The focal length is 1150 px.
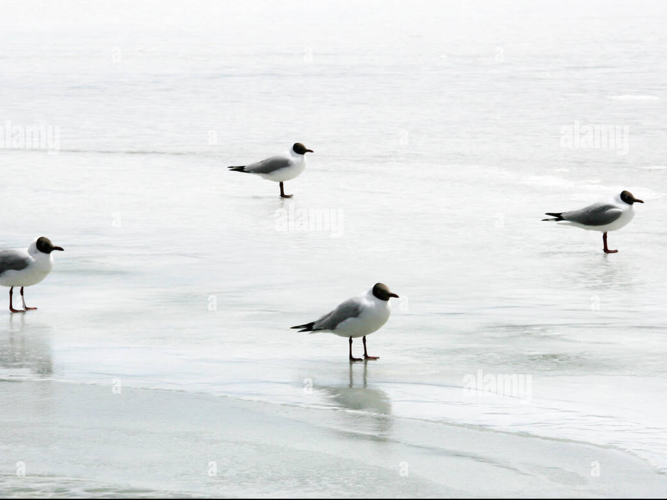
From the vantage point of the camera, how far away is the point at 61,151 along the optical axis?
18816mm

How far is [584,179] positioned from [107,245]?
23.3ft

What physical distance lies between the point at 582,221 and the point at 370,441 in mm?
6159

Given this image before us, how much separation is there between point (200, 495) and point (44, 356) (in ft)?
9.56

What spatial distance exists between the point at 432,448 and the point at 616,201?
20.8 feet

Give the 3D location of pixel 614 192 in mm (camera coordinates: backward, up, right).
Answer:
(-14823, 740, 3604)

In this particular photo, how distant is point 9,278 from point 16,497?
13.6ft

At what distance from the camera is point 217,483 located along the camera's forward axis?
5.92 meters

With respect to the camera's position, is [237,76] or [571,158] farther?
[237,76]

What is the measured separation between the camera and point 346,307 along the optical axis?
8.08 meters

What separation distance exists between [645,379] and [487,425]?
4.71 feet

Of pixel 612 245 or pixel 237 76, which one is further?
pixel 237 76

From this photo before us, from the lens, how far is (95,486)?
581 centimetres

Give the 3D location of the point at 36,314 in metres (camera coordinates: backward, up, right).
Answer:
(-9.40, -0.53, -2.44)

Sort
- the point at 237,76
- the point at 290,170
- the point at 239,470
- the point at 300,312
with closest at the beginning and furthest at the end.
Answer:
the point at 239,470 < the point at 300,312 < the point at 290,170 < the point at 237,76

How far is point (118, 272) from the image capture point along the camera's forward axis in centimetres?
1072

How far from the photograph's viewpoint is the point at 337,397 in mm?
7396

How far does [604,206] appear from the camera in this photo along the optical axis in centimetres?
1201

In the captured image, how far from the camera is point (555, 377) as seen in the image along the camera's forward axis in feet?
25.3

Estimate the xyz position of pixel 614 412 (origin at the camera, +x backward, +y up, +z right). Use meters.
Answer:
(-7.01, -0.99, 1.71)

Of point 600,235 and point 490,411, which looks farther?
point 600,235

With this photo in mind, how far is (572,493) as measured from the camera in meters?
5.78

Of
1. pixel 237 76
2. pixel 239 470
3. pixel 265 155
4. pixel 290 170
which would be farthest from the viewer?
pixel 237 76
